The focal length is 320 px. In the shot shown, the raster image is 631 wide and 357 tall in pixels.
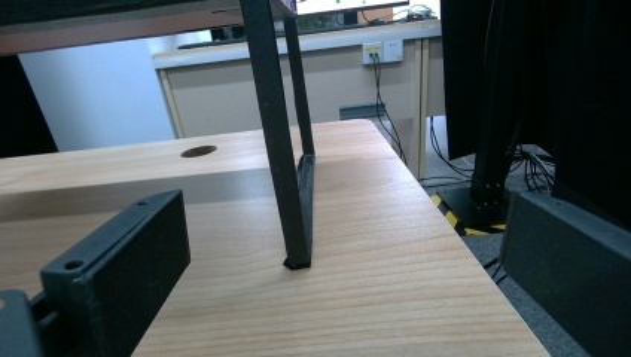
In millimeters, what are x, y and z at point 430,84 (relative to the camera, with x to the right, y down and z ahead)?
(519, -422, 1446)

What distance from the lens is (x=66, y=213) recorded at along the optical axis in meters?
0.359

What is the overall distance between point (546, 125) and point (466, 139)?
0.283 m

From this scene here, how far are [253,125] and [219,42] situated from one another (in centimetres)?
41.0

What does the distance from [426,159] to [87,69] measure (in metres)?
1.664

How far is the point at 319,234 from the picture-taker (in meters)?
0.264

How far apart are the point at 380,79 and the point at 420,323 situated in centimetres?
139.9

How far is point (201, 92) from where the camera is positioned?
1.489 metres

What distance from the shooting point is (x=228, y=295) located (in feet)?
0.685

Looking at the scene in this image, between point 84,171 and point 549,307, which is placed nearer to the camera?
point 549,307

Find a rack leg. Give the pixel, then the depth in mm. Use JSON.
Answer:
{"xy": [279, 149], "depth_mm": 189}

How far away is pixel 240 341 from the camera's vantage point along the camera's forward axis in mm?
174

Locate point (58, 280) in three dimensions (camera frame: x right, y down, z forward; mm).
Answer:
(-44, 18, 55)

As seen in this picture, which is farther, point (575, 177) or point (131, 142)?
point (131, 142)

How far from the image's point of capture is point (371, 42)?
1369 mm

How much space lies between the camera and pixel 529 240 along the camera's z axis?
0.274 feet

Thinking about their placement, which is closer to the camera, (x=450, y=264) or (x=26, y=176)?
(x=450, y=264)

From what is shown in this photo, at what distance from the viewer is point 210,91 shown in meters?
1.486
